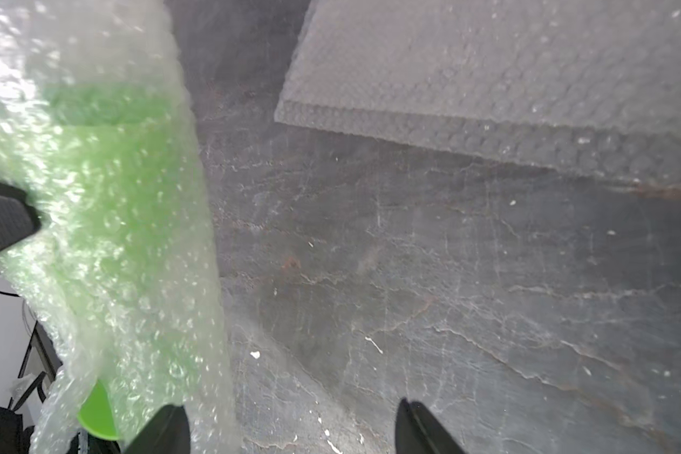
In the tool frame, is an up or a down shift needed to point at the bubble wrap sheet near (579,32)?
up
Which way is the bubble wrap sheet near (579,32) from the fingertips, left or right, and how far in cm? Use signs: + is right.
16.4
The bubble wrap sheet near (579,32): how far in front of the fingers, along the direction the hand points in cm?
16.8
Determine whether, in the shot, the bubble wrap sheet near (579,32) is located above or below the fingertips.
above
